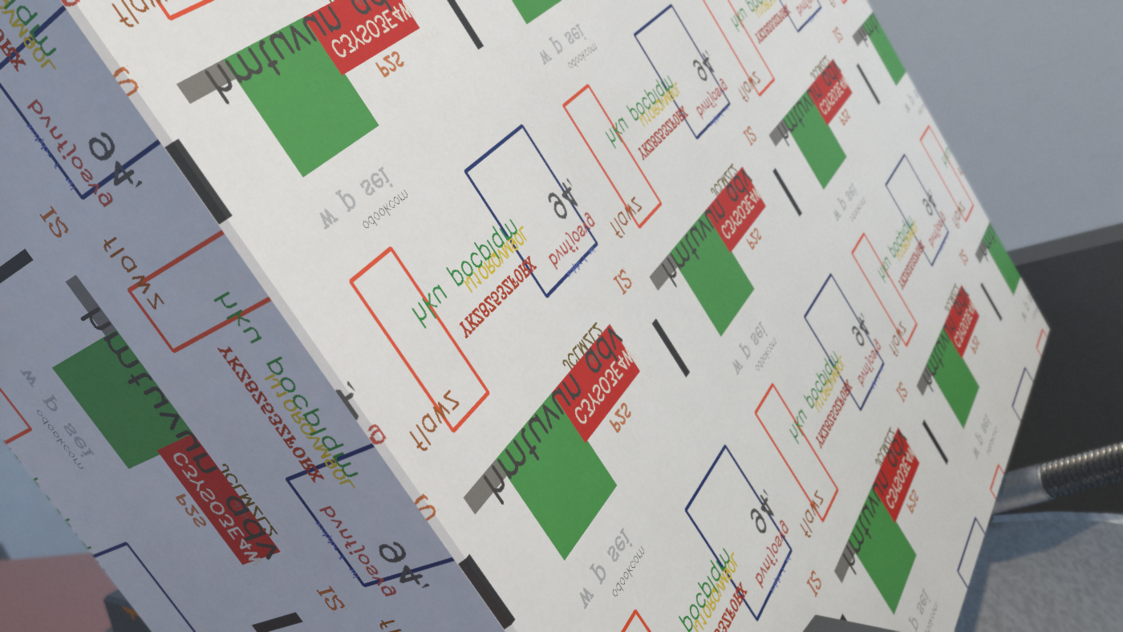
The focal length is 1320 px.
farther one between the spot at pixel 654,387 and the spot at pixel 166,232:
spot at pixel 654,387
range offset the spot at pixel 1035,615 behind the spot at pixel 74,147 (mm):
135
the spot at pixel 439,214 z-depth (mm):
168
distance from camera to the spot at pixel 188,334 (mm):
153
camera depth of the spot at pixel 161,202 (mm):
144
